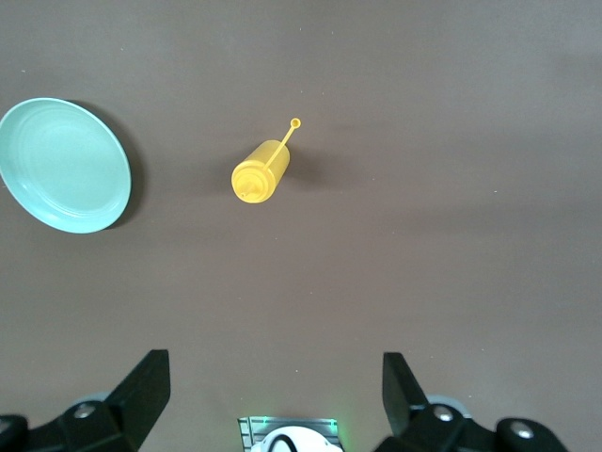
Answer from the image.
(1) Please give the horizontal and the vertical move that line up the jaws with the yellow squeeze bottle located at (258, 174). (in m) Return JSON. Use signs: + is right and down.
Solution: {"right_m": -0.034, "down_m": -0.089}
